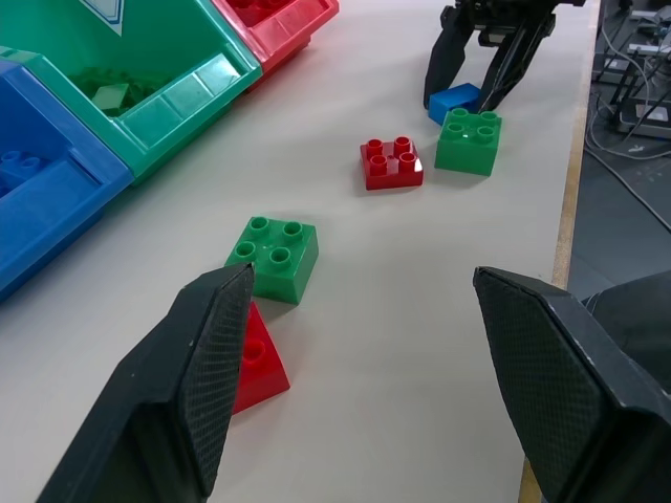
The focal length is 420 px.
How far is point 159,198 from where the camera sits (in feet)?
0.793

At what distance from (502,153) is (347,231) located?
0.108 meters

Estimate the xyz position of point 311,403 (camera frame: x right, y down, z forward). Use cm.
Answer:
(-0.9, 5.5, 14.9)

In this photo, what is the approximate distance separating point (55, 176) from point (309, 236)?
0.398 feet

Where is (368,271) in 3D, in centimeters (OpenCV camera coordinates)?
(1.5, 0.9, 19.0)

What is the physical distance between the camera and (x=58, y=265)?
211 millimetres

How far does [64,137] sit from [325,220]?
132mm

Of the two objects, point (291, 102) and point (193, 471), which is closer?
point (193, 471)

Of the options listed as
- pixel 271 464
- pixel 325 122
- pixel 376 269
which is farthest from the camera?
pixel 325 122

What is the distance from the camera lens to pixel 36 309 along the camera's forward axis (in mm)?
193

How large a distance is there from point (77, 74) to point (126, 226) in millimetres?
154

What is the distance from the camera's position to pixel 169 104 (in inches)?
9.32

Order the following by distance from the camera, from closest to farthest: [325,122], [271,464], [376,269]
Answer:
[271,464], [376,269], [325,122]

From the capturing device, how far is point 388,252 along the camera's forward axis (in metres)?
0.198

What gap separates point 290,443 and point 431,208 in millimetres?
134

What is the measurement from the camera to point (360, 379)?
153 millimetres

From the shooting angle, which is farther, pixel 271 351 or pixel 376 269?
pixel 376 269

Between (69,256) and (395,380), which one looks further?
(69,256)

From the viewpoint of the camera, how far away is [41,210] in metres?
0.182

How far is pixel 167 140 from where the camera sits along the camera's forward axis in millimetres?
230

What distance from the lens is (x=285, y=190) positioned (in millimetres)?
237

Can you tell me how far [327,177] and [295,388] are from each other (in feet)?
0.425

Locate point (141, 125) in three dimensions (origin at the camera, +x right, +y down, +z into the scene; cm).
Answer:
(-10.5, -6.9, 22.2)
